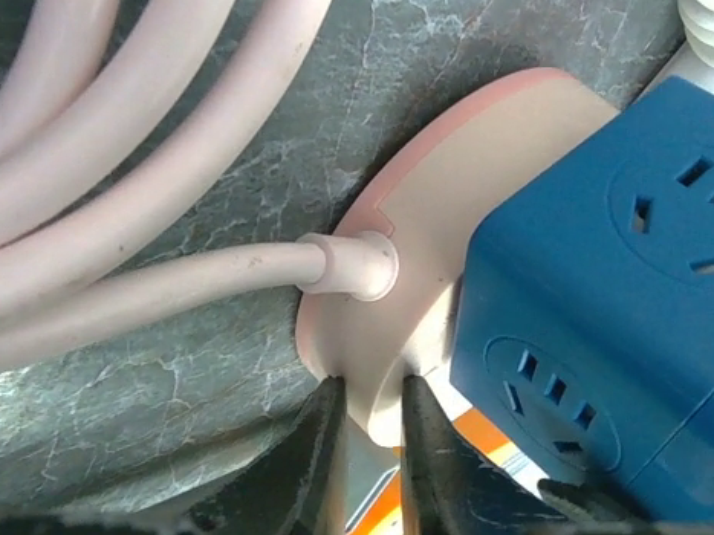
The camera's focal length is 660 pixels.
Estimate depth: the strip near column 451, row 196. Answer in millimeters. A rough figure will do. About 128 mm.
In terms of depth, which comes first from the camera: the glossy blue plastic cube adapter near column 697, row 285 or the spot at pixel column 312, row 502? The spot at pixel column 312, row 502.
Depth estimate for the spot at pixel column 477, row 51, please. Answer in millimeters. A rough figure will do. About 136 mm.
Range to the spot at pixel column 574, row 64 in millimeters? A rough figure will do. About 173 mm.
